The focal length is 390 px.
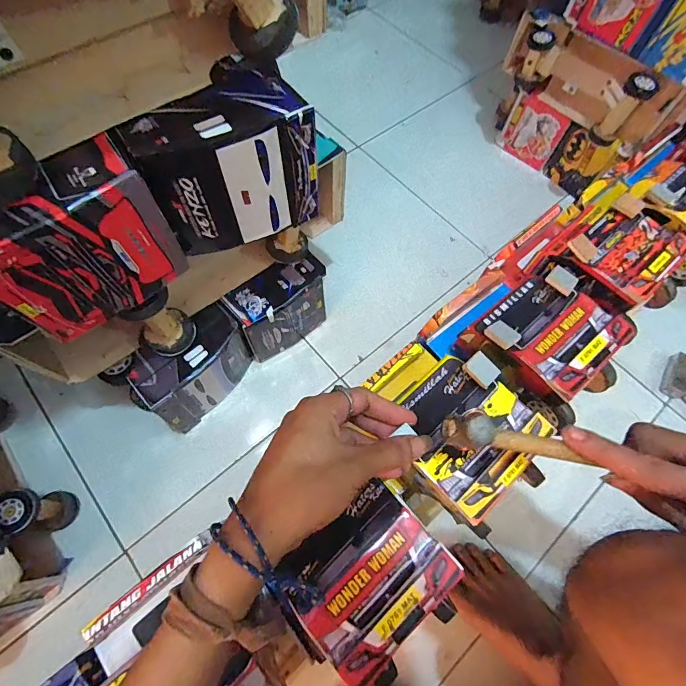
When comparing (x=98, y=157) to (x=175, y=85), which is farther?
(x=175, y=85)

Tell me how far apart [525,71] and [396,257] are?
16.62 inches

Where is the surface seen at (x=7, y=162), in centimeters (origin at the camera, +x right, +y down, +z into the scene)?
(-24.0, -12.9, 28.0)

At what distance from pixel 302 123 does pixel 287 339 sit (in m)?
0.368

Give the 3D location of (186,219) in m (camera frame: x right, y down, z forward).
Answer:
(-0.154, -0.121, 0.385)

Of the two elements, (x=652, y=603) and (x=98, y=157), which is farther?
(x=98, y=157)

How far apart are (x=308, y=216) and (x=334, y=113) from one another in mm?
599

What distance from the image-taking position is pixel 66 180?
0.302 metres

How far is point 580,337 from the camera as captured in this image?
1.147 feet

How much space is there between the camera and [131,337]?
0.524m

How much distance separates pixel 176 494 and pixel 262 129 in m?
0.525

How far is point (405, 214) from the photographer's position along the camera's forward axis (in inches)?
32.61

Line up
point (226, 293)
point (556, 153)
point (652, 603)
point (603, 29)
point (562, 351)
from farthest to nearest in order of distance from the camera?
point (556, 153) > point (603, 29) > point (226, 293) > point (562, 351) > point (652, 603)

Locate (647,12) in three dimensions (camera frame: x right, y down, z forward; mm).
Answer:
(467, -507, 601)

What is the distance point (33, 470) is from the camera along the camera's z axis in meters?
0.586

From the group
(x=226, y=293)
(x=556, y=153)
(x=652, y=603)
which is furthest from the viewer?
(x=556, y=153)

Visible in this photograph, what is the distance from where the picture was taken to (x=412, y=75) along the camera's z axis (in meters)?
0.994

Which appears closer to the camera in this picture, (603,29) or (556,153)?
(603,29)

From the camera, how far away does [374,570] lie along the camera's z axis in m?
0.265

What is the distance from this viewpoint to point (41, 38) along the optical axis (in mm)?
283

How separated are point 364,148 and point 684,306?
71.7 cm

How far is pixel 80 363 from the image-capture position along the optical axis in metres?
0.509

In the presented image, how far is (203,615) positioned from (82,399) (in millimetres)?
573
